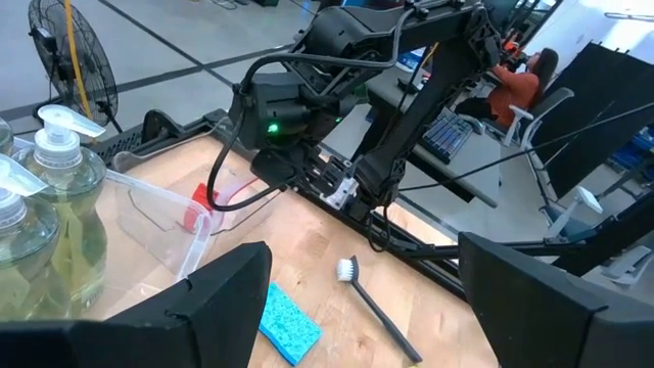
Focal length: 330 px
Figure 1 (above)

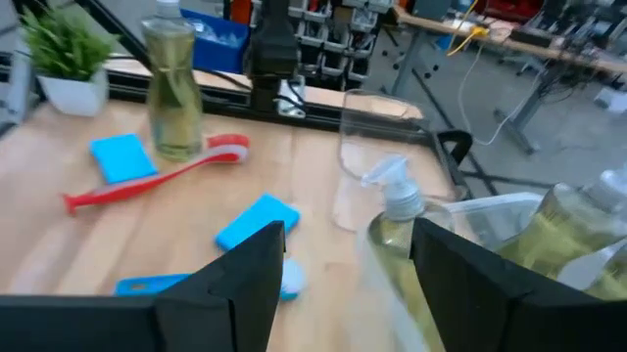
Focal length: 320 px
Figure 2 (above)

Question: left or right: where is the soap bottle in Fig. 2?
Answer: left

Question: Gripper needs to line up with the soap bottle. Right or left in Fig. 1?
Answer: left

